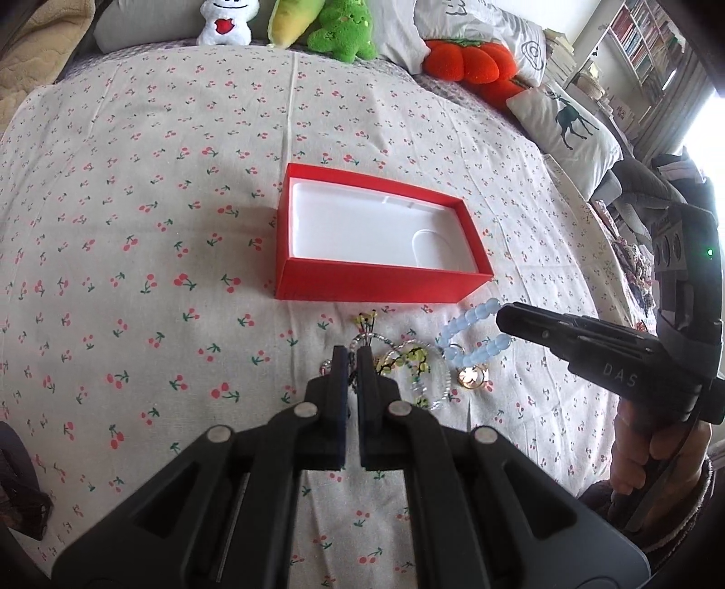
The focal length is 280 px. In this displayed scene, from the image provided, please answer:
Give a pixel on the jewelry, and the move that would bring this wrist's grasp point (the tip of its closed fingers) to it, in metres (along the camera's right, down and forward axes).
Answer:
(417, 366), offset (0.055, 0.032, 0.089)

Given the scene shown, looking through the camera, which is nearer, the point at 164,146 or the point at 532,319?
the point at 532,319

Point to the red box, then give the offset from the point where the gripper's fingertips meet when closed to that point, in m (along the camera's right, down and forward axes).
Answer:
[380, 283], offset (0.022, -0.036, 0.074)

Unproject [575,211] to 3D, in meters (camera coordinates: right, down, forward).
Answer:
(0.520, -0.172, 0.473)

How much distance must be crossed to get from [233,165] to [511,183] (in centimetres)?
48.8

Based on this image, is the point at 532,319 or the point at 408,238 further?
the point at 408,238

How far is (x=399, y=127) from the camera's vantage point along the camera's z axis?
1.221 ft

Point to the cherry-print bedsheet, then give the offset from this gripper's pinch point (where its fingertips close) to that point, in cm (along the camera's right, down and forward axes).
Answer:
[136,272], offset (-16.3, -4.5, 3.6)

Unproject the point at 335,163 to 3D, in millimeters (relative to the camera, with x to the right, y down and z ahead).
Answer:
(-17, -134, 287)

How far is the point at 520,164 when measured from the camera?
0.474 m

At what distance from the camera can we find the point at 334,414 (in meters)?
0.076

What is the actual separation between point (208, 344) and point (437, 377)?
0.182 m

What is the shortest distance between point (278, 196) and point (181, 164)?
4.38 inches

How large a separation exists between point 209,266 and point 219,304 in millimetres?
33

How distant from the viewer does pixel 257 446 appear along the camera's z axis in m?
0.061

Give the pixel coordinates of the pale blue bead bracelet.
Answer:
[471,331]

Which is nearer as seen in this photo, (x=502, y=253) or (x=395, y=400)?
(x=395, y=400)

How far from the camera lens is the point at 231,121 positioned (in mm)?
277

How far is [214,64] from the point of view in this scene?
0.275m

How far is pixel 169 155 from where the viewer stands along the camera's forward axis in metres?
0.222

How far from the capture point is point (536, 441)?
0.673 ft
